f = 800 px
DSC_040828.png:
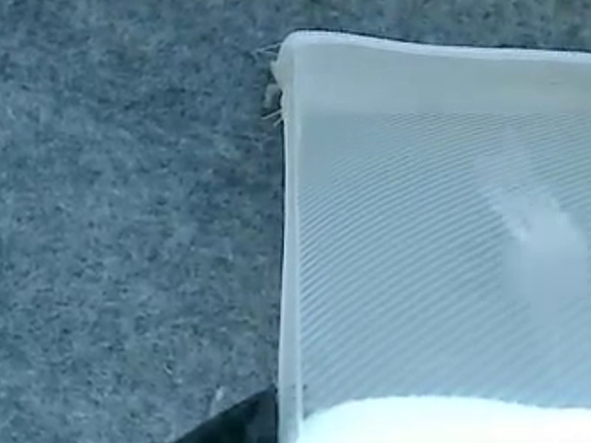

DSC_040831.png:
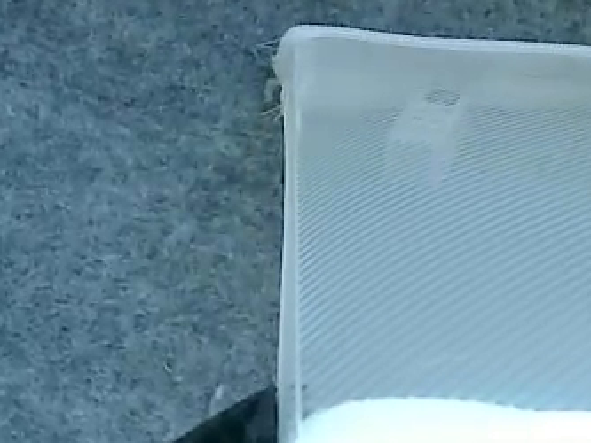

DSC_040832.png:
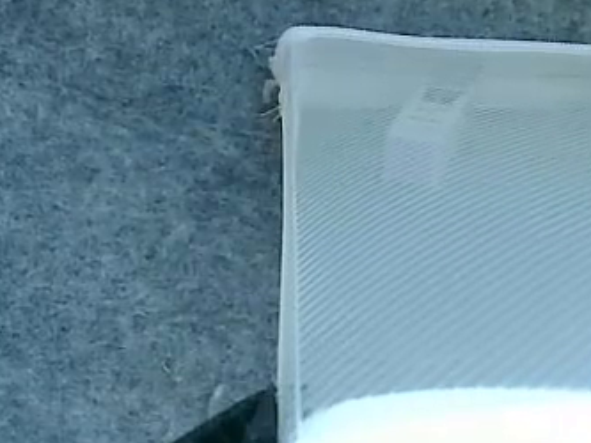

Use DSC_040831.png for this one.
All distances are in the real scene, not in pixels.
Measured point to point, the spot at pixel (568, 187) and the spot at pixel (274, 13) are twelve centimetres apart.
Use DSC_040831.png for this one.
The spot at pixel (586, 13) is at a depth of twenty-nine centimetres.
